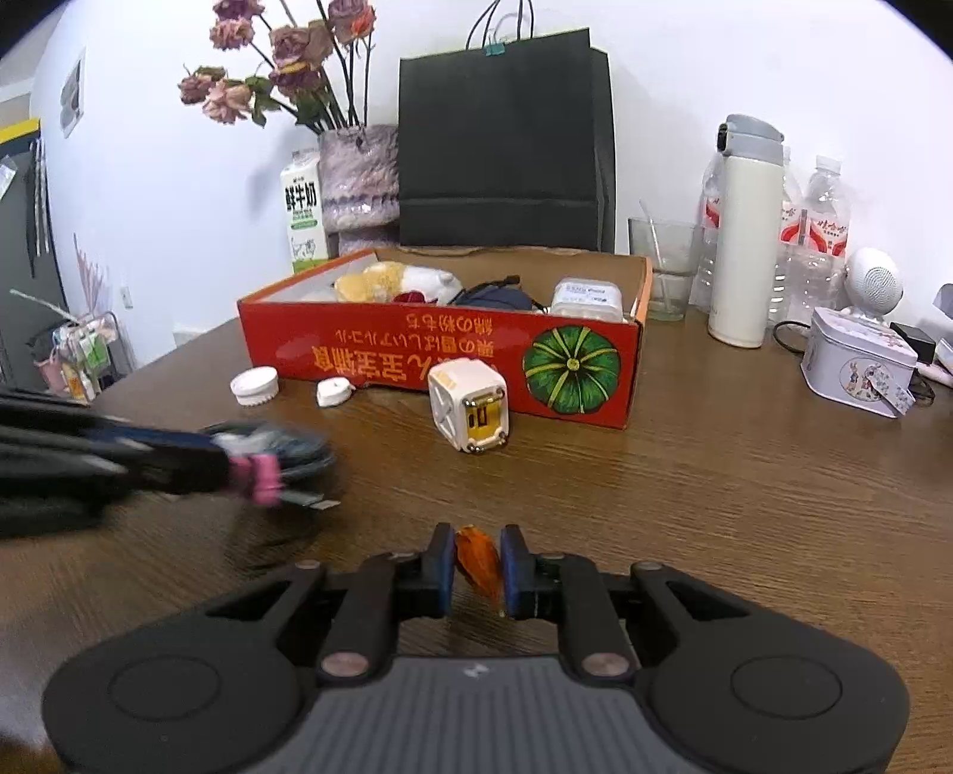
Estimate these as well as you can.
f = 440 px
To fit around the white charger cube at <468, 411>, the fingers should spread 1.8 inches.
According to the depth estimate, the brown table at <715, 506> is 7.9 inches from the camera.
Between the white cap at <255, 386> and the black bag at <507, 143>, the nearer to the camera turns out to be the white cap.
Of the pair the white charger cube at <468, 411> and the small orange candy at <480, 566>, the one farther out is the white charger cube.
